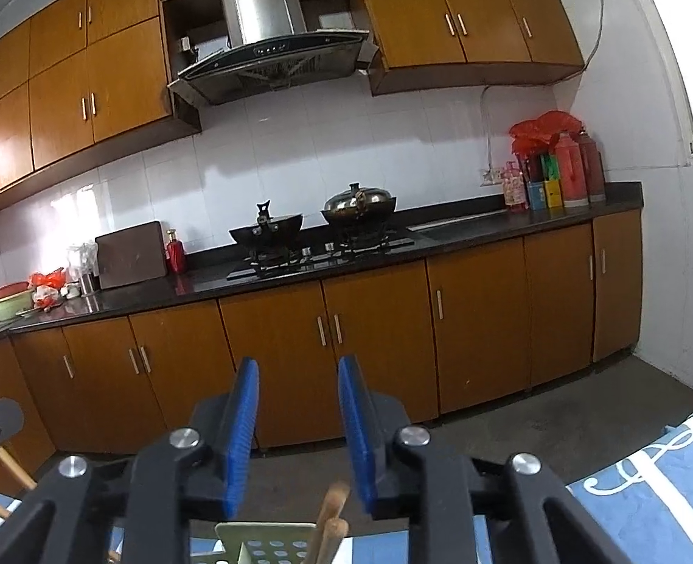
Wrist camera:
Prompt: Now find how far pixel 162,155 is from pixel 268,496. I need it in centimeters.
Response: 169.7 centimeters

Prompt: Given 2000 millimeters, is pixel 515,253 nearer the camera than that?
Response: yes

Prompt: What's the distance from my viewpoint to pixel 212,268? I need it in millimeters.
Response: 1666 millimeters

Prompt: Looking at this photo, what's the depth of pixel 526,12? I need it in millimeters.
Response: 1344 millimeters

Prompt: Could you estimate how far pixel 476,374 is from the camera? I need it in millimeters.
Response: 1439 millimeters

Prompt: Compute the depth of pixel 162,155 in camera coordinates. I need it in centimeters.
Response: 170.5 centimeters

